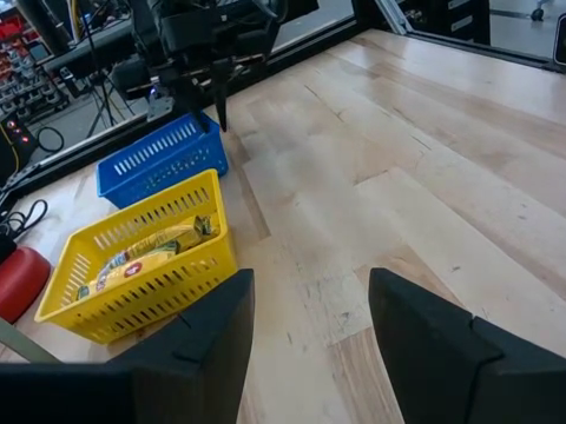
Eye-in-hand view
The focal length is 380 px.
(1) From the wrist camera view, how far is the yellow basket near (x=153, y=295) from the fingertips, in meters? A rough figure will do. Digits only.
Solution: 0.21
